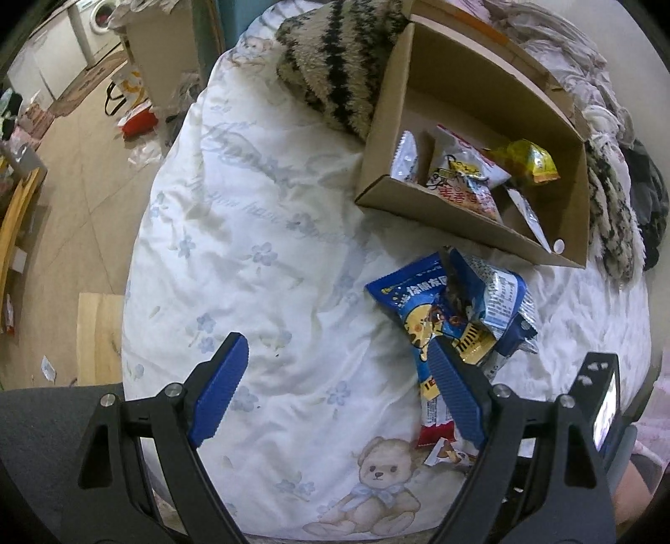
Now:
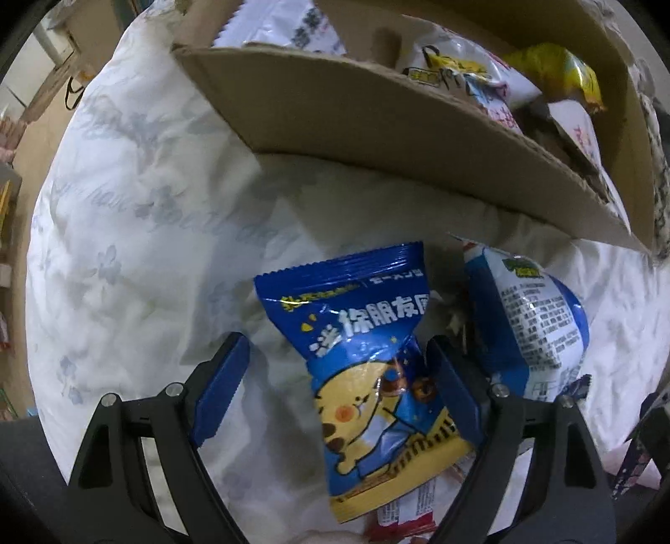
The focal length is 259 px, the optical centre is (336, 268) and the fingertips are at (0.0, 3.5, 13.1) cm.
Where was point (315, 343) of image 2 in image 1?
[399, 303]
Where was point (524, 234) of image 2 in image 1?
[497, 260]
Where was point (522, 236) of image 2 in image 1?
[495, 261]
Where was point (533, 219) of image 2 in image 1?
[502, 251]
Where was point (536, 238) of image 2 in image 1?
[504, 262]
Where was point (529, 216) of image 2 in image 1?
[499, 249]
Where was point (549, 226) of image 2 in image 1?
[514, 255]
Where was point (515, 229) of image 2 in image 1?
[491, 256]
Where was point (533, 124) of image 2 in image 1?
[504, 196]
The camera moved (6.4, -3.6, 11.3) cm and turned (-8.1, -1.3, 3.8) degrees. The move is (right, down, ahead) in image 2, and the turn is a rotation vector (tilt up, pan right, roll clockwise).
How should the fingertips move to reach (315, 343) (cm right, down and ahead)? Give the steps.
Match in image 1: (399, 303)
Lens distortion: small
Without the rotation = (399, 303) rotated by (8.1, 1.3, -3.8) degrees = (406, 262)
Parallax in x = 406 - 315 = 91 px
Pixels from centre = 406 - 336 = 70 px
Depth = (focal length × move right - pixels from centre × move ahead) / parallax = (259 × 6.4 - 70 × 11.3) / 91 = (1657.6 - 791) / 91 = 866.6 / 91 = 9.5 cm
Right of the camera = (x - centre x) × depth / focal length = (315 - 336) × 9.5 / 259 = -0.8 cm
Down from the camera = (y - centre y) × depth / focal length = (343 - 268) × 9.5 / 259 = 2.8 cm
From the fingertips = (right, down, depth) - fingertips = (-0.8, 2.8, 9.5) - (0.0, 3.5, 13.1) = (-0.8, -0.7, -3.6) cm
Would closing now pinch that exact spot? maybe
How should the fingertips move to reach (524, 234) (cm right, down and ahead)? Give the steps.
Match in image 1: (497, 260)
Lens distortion: too large to triangulate
Depth ≈ 14.1 cm
Right of the camera ≈ 12.8 cm
Down from the camera ≈ -2.3 cm
From the fingertips = (right, down, depth) - fingertips = (12.8, -2.3, 14.1) - (0.0, 3.5, 13.1) = (12.8, -5.8, 1.0) cm
Would closing now pinch that exact spot? no
